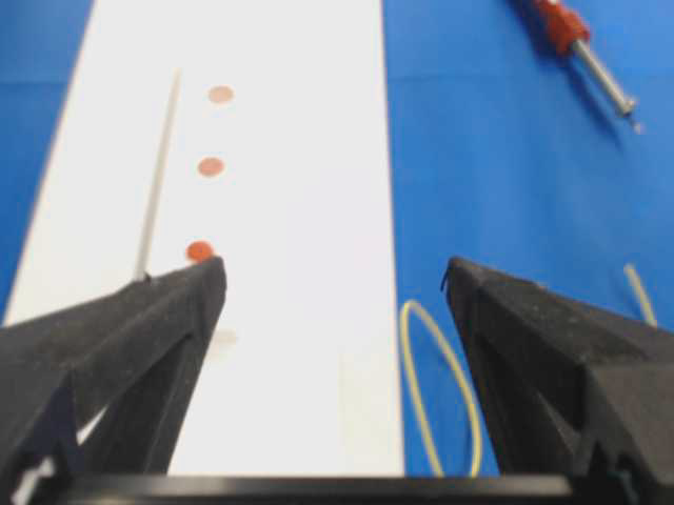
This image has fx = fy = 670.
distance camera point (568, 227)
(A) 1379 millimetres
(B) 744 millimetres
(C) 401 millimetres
C
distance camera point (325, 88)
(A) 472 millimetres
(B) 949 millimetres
A
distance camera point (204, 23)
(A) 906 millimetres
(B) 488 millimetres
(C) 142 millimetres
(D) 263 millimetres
B
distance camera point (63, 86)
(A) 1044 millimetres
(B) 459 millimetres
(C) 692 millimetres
B
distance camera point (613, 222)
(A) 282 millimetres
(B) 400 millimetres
B
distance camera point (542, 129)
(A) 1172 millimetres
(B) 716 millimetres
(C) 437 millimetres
C
